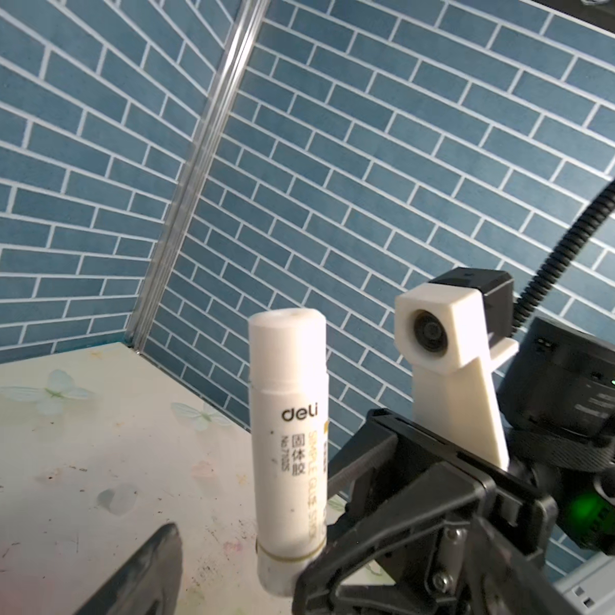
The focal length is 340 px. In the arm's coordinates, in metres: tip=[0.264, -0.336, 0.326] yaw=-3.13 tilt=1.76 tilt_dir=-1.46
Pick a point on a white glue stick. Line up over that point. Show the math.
White glue stick: at (287, 334)
Where the gripper would land: below the picture
Offset right in the picture ≈ -0.030 m
Offset up in the picture ≈ 0.017 m
Picture right, in the arm's axes = (cos(yaw), sin(yaw)) = (cos(-3.13), sin(-3.13)) = (-1.000, -0.012)
Picture up, in the arm's axes = (-sin(yaw), cos(yaw)) = (0.012, -1.000)
Move = offset right · picture right + offset up · picture up = -0.030 · (-1.000, -0.012) + 0.017 · (0.012, -1.000) = (0.030, -0.017) m
Goal = tip + move = (0.264, -0.336) + (0.030, -0.017) = (0.294, -0.353) m
Distance to move = √(0.030² + (-0.017)²) = 0.034 m
Lined up to begin with (within 0.02 m)? 0.034 ≥ 0.02, so no
